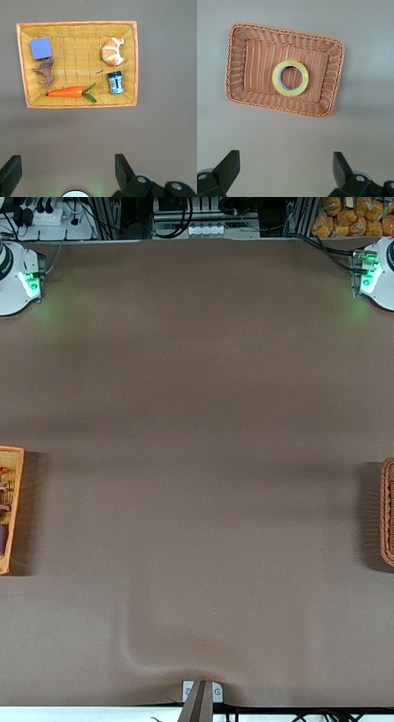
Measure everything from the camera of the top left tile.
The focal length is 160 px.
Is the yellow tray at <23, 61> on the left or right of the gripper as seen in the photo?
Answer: left
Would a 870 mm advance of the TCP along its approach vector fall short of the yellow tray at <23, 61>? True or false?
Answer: false
